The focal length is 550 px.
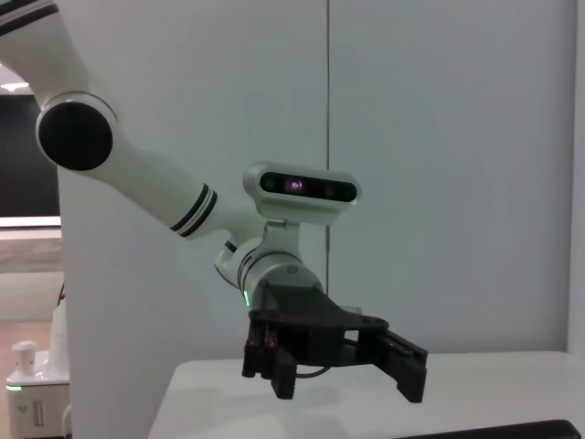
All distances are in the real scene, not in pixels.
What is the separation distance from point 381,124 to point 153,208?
0.391 metres

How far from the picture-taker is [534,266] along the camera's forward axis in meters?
0.818

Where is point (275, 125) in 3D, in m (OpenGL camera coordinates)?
(-0.031, 0.126, -0.734)

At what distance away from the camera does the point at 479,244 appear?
2.623 feet

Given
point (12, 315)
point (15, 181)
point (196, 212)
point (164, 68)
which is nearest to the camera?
point (196, 212)

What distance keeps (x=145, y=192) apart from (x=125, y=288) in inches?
13.86

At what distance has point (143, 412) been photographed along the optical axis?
793 mm

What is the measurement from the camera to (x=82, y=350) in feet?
2.516

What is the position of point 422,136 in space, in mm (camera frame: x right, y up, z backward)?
(170, 115, -759)

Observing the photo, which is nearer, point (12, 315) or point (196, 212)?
point (196, 212)

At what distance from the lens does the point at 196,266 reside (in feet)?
2.509

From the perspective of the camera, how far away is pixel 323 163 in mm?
750

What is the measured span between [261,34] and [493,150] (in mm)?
353

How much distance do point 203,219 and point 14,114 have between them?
15.775ft

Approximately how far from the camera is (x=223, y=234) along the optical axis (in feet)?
2.491

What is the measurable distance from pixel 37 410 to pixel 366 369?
1714 mm

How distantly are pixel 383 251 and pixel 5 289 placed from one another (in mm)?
3700

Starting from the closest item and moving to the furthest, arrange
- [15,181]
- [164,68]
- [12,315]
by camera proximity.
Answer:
1. [164,68]
2. [12,315]
3. [15,181]

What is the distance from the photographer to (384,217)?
2.541 ft

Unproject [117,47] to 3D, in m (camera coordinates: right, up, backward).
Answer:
(-0.226, 0.217, -0.696)

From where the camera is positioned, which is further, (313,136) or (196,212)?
(313,136)

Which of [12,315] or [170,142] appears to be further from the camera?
[12,315]

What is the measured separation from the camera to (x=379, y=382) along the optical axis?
72.6 centimetres
